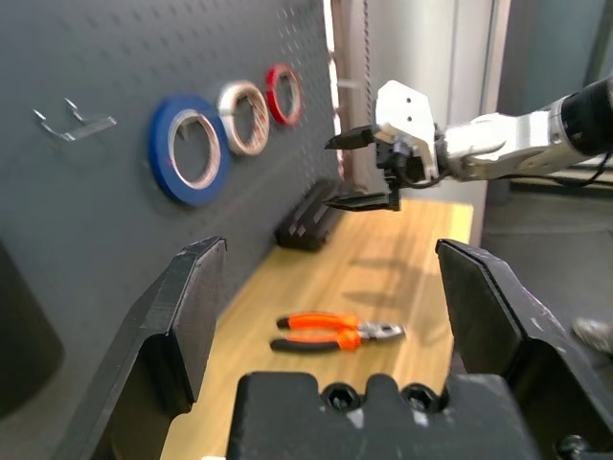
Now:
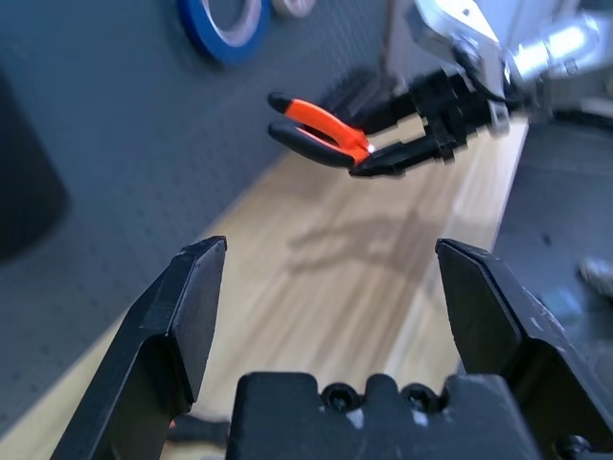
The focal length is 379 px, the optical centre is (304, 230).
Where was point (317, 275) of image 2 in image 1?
hidden
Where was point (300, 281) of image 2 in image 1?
hidden
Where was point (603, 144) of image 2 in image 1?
[563, 205]
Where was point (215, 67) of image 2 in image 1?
[186, 209]
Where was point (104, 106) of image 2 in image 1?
[92, 259]
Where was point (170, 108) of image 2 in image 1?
[149, 249]
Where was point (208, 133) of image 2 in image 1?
hidden
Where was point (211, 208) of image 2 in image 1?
hidden
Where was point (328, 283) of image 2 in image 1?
hidden
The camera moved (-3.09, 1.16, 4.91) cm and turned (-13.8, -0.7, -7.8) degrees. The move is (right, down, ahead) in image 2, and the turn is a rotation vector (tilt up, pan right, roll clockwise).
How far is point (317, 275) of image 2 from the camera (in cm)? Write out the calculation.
Match in image 1: hidden, so can't triangulate
Depth by eye: about 38.6 cm
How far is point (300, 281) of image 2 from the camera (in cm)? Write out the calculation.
Match in image 1: hidden, so can't triangulate
Depth by eye: about 38.1 cm
